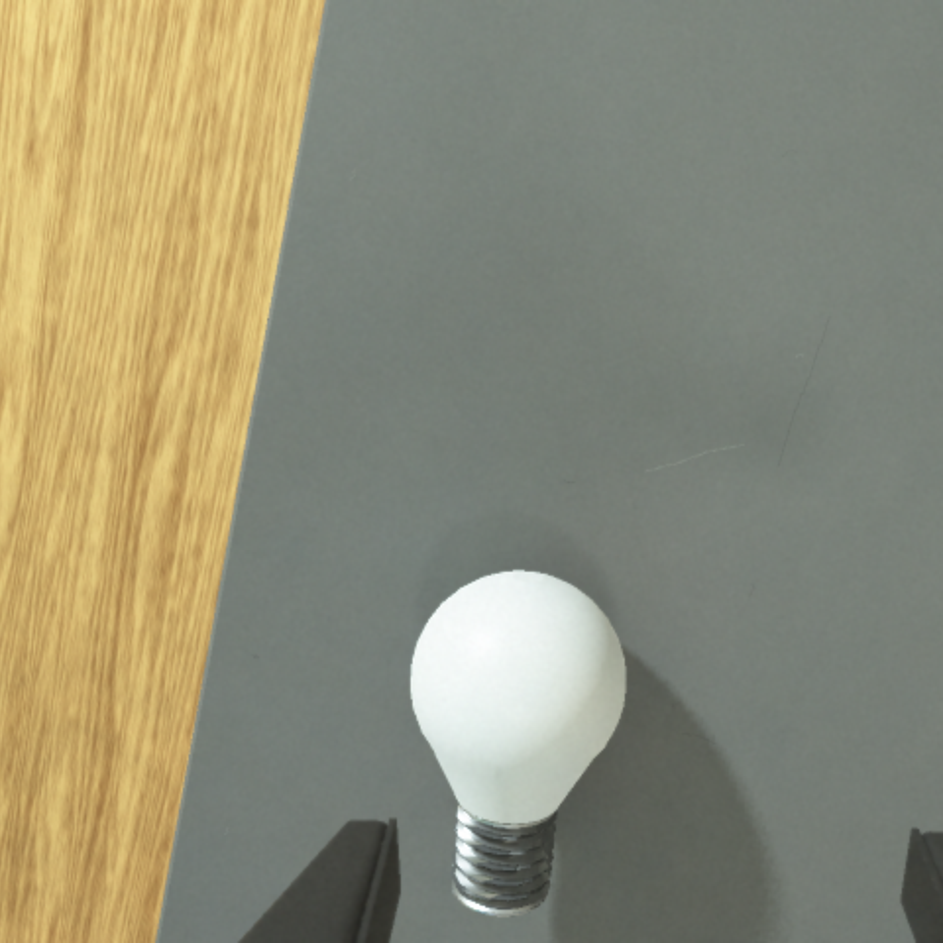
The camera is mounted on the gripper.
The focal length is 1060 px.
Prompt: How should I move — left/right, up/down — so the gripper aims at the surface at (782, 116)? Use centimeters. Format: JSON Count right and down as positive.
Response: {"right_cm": 3.7, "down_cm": -9.0}

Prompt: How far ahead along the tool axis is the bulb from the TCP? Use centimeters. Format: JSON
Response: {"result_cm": 8.1}

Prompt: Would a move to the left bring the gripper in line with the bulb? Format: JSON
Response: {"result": true}

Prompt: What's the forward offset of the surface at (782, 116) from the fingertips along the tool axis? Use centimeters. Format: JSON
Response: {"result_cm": 14.9}

